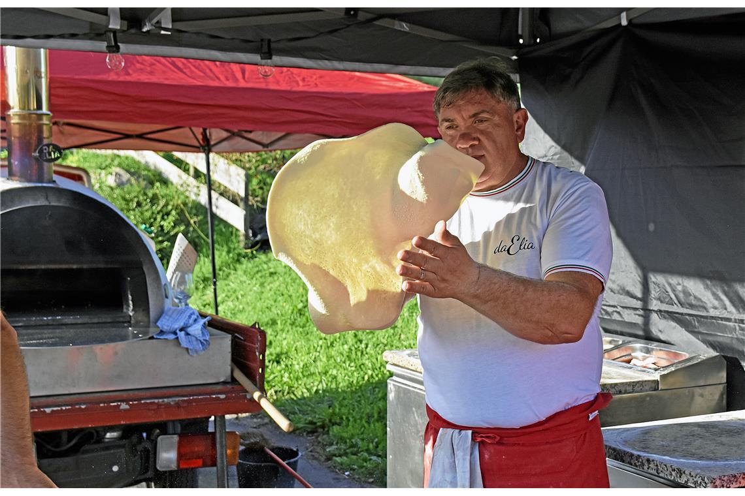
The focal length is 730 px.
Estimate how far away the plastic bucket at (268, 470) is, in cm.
399.6
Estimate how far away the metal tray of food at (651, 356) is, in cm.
314.3
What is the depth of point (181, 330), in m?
3.080
